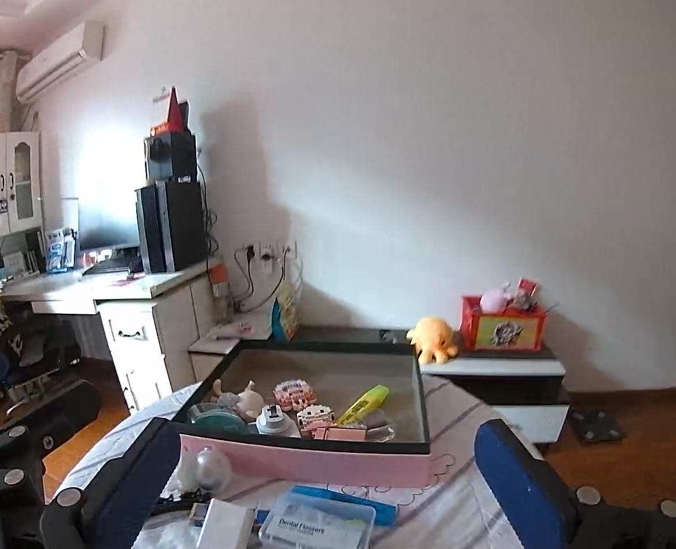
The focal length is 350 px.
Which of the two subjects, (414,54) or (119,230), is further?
(119,230)

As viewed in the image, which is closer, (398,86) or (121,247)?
(398,86)

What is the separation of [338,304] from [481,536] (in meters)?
1.340

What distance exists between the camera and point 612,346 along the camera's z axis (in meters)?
1.363

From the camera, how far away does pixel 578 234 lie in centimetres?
131.3

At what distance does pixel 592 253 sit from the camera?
131.2cm

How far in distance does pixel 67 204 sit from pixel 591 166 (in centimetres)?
284.3

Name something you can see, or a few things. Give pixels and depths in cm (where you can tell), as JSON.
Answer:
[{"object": "pink open box", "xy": [308, 459], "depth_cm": 30.8}, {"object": "clear ball", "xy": [213, 469]}, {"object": "yellow highlighter", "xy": [362, 405], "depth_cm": 43.0}, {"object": "dental flosser case", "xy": [316, 523], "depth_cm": 23.2}, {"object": "white charger", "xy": [225, 528], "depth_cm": 22.5}, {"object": "low cabinet", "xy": [503, 371], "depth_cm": 111.7}]

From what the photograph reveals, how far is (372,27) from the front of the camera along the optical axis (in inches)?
50.52

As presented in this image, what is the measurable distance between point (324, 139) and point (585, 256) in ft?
4.150

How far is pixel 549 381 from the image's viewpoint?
1112mm

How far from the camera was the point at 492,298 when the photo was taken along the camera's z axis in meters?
1.299

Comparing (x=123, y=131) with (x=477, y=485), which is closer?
(x=477, y=485)

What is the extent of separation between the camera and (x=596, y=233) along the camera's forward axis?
129.1 centimetres

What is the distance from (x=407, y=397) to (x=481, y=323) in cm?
91.6

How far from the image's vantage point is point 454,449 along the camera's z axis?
1.153ft

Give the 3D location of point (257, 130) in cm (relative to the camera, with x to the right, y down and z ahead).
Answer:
(-34.9, -65.2, 145.8)

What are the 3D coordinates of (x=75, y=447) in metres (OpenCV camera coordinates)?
(-1.239, 0.766, 1.166)
